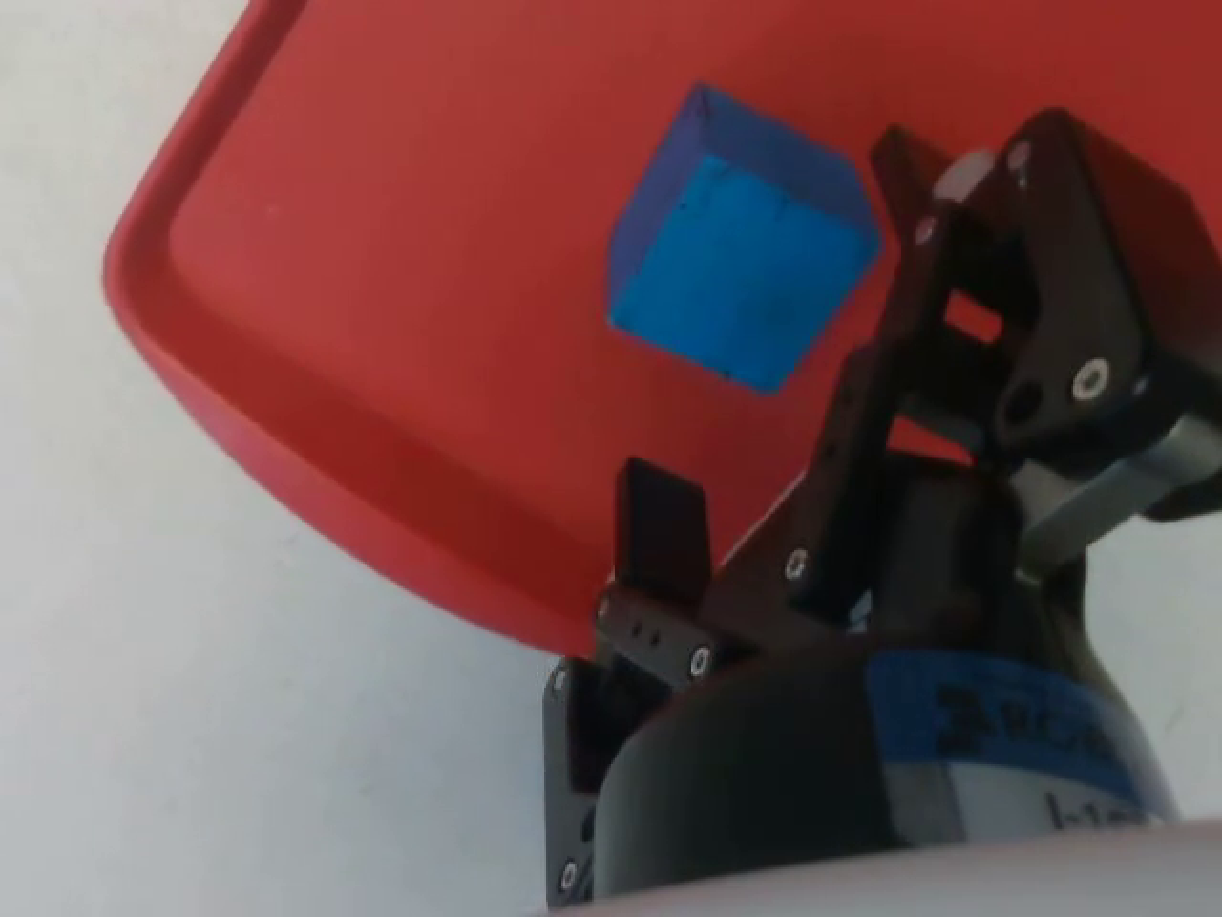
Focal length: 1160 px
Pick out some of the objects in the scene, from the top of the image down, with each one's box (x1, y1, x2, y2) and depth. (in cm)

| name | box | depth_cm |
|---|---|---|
| red tray | [107, 0, 1222, 653] | 33.1 |
| blue cube | [607, 86, 880, 392] | 27.2 |

